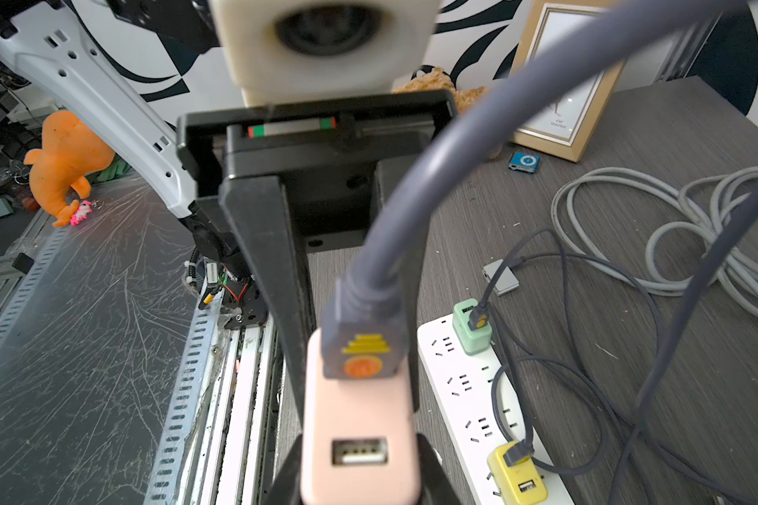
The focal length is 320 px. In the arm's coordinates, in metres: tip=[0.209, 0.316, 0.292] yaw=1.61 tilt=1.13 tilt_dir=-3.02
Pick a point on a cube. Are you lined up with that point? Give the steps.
Cube: pixel (359, 450)
Spot straight below the gripper: (366, 449)
Gap right in the picture ≈ 0.003 m
Gap up in the picture ≈ -0.004 m
Picture right, in the arm's axes = (cos(yaw), sin(yaw)) = (cos(1.61), sin(1.61)) = (-0.039, 0.999)
Picture up, in the arm's axes = (-sin(yaw), cos(yaw)) = (-0.999, -0.039)
Move = gap right * picture right + gap up * picture up = 0.003 * (-0.039, 0.999) + (-0.004) * (-0.999, -0.039) = (0.004, 0.003) m
Goal = tip + move = (0.209, 0.316) + (0.004, 0.003) = (0.213, 0.319) m
Distance to move = sqrt(0.004^2 + 0.003^2) = 0.005 m
Lined up (within 0.02 m)? 0.005 < 0.02, so yes
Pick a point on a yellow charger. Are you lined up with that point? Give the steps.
Yellow charger: pixel (517, 478)
Spot straight below the gripper: (366, 449)
Gap right in the picture ≈ 0.085 m
Gap up in the picture ≈ 0.015 m (measured in the arm's xy plane; from this camera angle, the point appears below the landing spot)
Picture right, in the arm's axes = (cos(yaw), sin(yaw)) = (cos(1.61), sin(1.61)) = (-0.039, 0.999)
Picture up, in the arm's axes = (-sin(yaw), cos(yaw)) = (-0.999, -0.039)
Move = gap right * picture right + gap up * picture up = 0.085 * (-0.039, 0.999) + 0.015 * (-0.999, -0.039) = (-0.018, 0.084) m
Goal = tip + move = (0.209, 0.316) + (-0.018, 0.084) = (0.191, 0.400) m
Distance to move = sqrt((-0.018)^2 + 0.084^2) = 0.086 m
Lined up (within 0.02 m)? 0.086 >= 0.02, so no
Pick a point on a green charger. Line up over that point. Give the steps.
Green charger: pixel (467, 335)
Spot straight below the gripper: (366, 449)
Gap right in the picture ≈ 0.068 m
Gap up in the picture ≈ 0.129 m
Picture right, in the arm's axes = (cos(yaw), sin(yaw)) = (cos(1.61), sin(1.61)) = (-0.039, 0.999)
Picture up, in the arm's axes = (-sin(yaw), cos(yaw)) = (-0.999, -0.039)
Move = gap right * picture right + gap up * picture up = 0.068 * (-0.039, 0.999) + 0.129 * (-0.999, -0.039) = (-0.132, 0.063) m
Goal = tip + move = (0.209, 0.316) + (-0.132, 0.063) = (0.077, 0.379) m
Distance to move = sqrt((-0.132)^2 + 0.063^2) = 0.146 m
Lined up to begin with (within 0.02 m)? 0.146 >= 0.02, so no
